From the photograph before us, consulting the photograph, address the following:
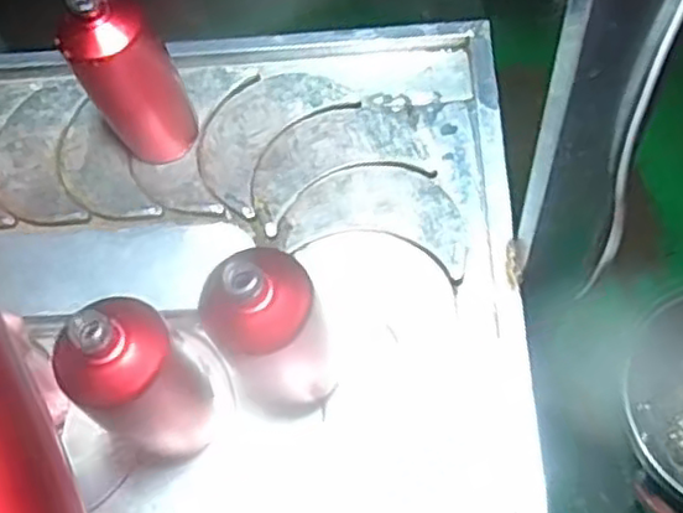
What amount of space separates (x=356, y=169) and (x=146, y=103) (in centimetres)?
21.1

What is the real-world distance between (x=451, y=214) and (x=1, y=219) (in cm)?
45.2

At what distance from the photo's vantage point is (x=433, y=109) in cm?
81.6

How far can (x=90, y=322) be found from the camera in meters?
0.515

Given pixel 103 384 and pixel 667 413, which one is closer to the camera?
pixel 103 384

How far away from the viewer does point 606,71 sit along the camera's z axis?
0.441m

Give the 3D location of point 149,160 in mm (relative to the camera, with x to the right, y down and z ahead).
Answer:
(-195, -98, 806)

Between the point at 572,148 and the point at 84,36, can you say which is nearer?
the point at 572,148

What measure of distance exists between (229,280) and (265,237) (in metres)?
0.244

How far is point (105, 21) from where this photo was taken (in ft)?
2.227

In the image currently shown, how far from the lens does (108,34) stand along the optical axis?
0.685 m

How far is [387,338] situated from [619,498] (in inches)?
29.73

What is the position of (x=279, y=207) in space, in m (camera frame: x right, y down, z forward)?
(-0.060, -0.049, 0.774)

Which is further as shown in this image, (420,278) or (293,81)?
(293,81)

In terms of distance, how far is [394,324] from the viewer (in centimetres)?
71.4

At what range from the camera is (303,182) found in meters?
0.785

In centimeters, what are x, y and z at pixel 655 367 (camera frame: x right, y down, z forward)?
(49.0, 17.1, 123.5)

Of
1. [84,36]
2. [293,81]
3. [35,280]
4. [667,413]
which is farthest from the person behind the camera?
[667,413]

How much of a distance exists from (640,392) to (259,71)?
0.781 m

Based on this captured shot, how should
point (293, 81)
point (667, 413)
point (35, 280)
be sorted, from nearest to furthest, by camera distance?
point (35, 280) → point (293, 81) → point (667, 413)

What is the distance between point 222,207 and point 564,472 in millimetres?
795

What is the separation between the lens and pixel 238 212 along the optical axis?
0.777m

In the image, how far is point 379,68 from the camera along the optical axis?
848 millimetres
